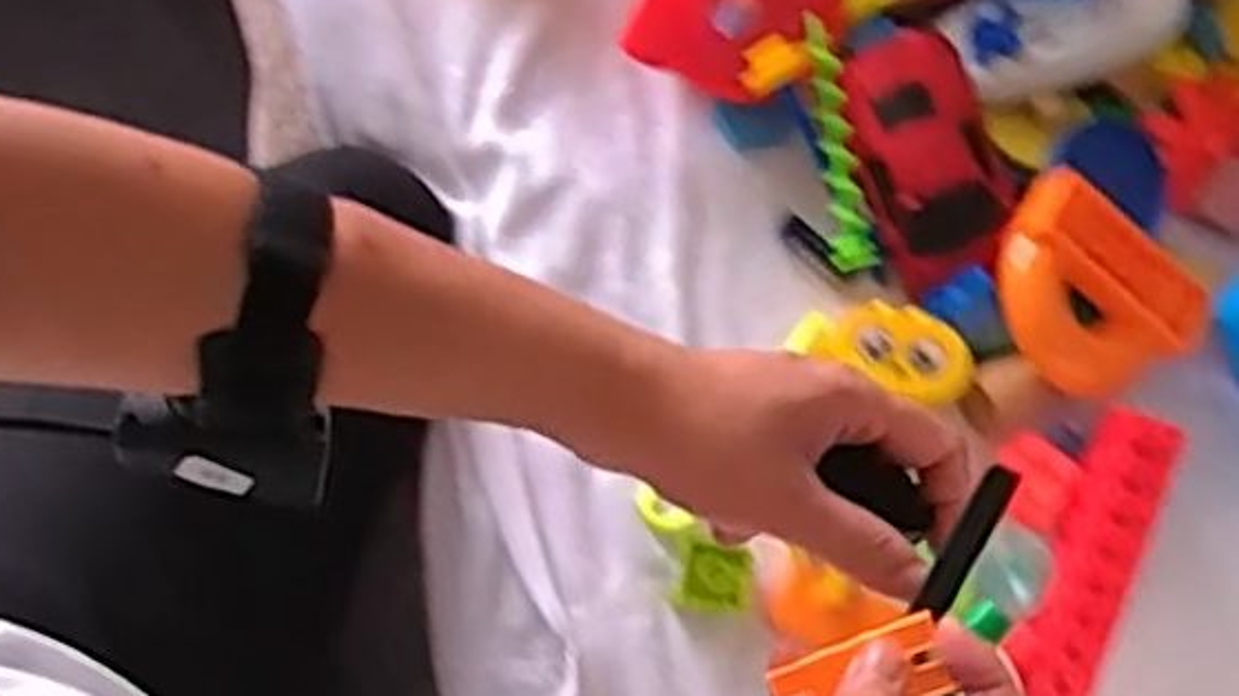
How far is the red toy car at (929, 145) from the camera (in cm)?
63.9
